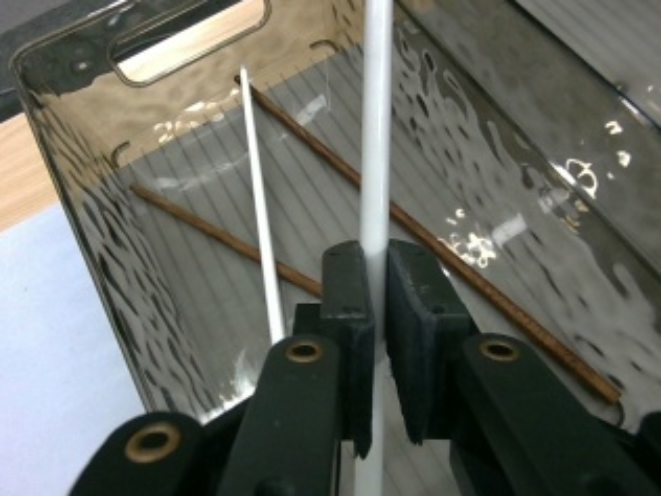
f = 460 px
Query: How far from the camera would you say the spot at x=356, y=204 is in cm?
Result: 23.3 centimeters
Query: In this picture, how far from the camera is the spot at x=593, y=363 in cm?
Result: 19.1 centimeters
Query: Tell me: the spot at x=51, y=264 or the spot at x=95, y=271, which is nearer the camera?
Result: The spot at x=95, y=271
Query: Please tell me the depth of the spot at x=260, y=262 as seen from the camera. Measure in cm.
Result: 22.6 centimeters
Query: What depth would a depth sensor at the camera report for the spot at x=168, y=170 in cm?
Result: 25.3 centimeters
